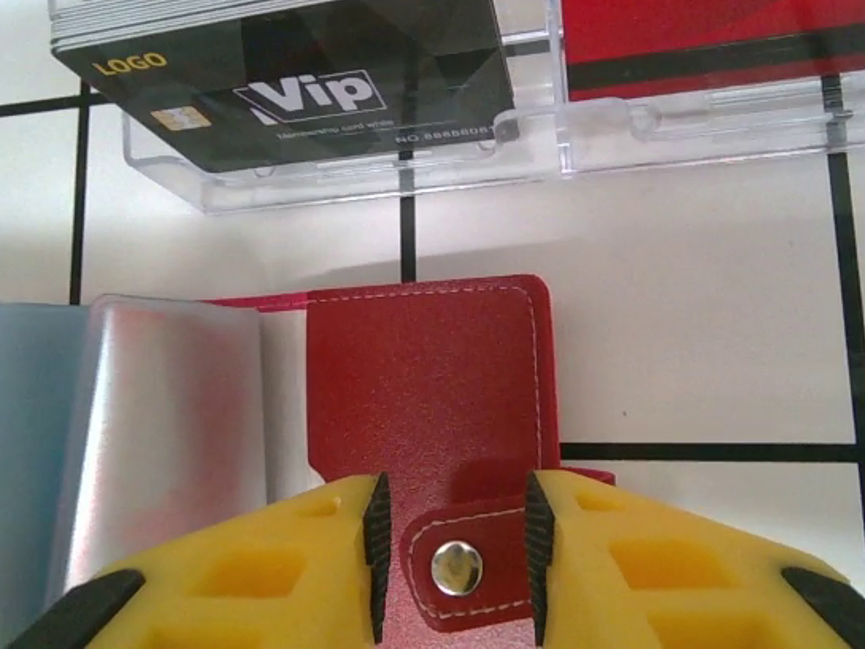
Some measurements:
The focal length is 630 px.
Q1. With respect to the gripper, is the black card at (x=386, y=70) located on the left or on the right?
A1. Left

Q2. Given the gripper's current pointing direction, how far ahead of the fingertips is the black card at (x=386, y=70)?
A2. 2.4 inches

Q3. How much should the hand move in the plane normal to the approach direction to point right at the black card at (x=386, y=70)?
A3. 0.5 inches to the left; 2.1 inches up

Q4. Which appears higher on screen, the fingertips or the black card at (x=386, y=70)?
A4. The black card at (x=386, y=70)

